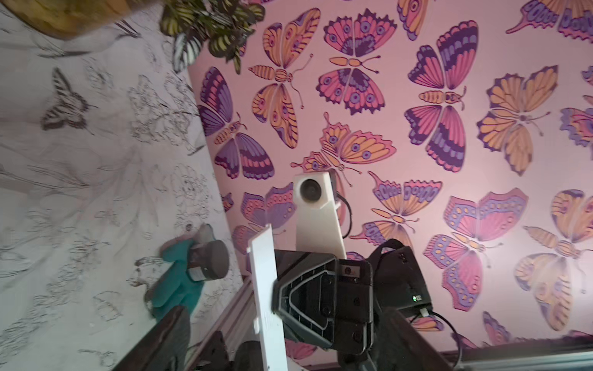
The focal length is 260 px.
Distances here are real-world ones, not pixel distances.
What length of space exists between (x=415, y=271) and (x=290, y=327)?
0.16m

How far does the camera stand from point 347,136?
2.093ft

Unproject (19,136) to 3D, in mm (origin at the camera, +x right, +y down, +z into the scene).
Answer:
(-305, -51, 268)

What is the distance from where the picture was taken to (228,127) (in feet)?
2.29

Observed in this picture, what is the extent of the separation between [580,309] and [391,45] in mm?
690

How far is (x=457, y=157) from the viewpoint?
602mm

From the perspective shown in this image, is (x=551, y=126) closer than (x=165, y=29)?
No

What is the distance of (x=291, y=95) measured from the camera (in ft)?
2.14

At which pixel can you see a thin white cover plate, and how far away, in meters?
[268, 308], 0.165 meters

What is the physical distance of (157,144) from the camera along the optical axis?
0.48 metres

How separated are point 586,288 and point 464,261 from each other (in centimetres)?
24.2

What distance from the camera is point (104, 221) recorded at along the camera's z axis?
13.60 inches

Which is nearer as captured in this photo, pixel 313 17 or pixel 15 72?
pixel 15 72

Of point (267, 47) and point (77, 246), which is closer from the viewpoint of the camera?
point (77, 246)

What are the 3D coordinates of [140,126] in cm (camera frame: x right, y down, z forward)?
(-28.0, -10.0, 45.0)

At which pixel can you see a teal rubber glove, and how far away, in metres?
(177,280), 0.431 metres

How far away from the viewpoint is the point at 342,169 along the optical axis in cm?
65.1

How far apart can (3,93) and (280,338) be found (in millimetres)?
369

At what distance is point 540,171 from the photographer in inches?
22.92
